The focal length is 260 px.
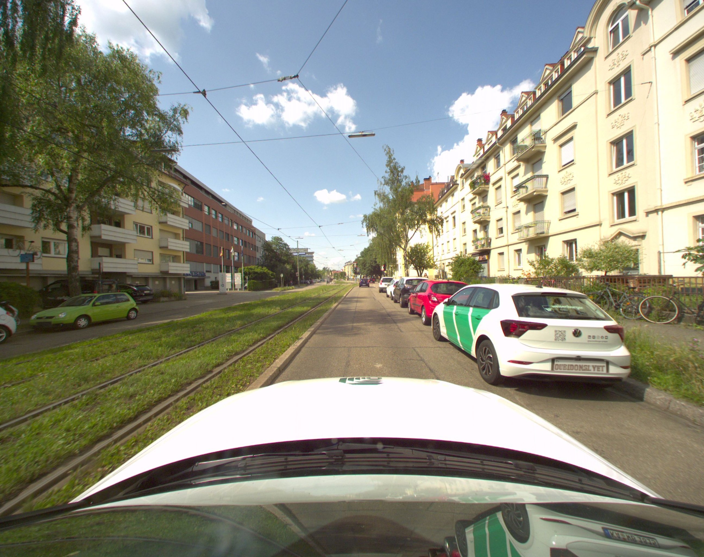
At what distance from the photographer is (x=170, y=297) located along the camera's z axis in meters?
23.9

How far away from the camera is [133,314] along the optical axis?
1336 centimetres

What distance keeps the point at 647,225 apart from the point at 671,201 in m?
1.37

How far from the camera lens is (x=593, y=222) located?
1537cm

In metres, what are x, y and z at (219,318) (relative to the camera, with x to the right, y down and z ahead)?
(-5.79, 1.71, 11.08)

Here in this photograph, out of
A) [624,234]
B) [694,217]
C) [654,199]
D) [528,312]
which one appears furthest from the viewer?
[624,234]

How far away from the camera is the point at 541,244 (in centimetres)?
2008

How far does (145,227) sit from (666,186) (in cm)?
4062

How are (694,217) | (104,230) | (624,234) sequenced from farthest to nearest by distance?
(104,230), (624,234), (694,217)

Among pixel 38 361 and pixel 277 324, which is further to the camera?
pixel 277 324

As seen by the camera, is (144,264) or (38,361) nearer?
(38,361)

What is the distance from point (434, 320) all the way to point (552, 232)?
1749 centimetres

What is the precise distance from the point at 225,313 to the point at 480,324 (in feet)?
40.7

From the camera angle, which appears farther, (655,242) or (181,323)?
(655,242)

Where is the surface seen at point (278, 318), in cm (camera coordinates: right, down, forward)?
(-295, 155, 987)

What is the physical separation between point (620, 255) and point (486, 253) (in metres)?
18.8

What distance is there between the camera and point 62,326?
34.0 ft

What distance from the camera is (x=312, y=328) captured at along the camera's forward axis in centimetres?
753

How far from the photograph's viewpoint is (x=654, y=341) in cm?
445

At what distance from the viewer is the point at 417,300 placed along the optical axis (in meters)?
9.57

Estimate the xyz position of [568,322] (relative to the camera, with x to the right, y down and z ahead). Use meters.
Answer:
(2.71, 0.58, 3.38)

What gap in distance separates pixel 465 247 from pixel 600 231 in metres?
19.8

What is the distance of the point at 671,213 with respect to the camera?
11.5m
